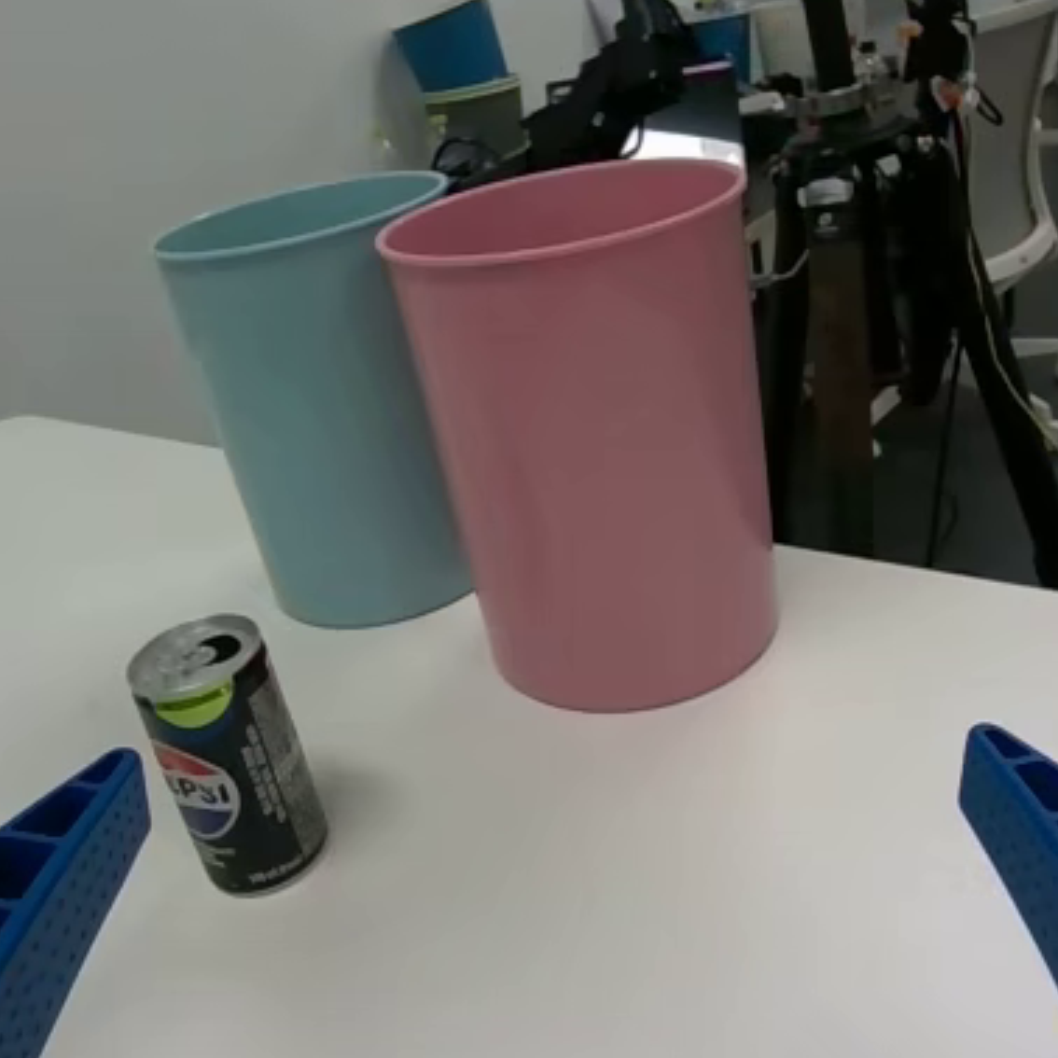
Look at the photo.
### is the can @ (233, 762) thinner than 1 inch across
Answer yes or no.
No.

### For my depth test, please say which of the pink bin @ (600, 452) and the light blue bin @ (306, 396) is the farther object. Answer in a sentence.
Between the pink bin @ (600, 452) and the light blue bin @ (306, 396), the greater distance from the camera belongs to the light blue bin.

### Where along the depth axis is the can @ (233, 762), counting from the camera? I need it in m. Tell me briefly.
The can @ (233, 762) appears at a camera distance of 0.417 metres.

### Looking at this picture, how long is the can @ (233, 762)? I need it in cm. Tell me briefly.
Measured end to end, the can @ (233, 762) is approximately 11.3 centimetres.

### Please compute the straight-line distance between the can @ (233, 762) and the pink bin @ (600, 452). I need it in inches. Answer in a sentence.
Measured in 3D, the distance from the can @ (233, 762) to the pink bin @ (600, 452) is 7.4 inches.

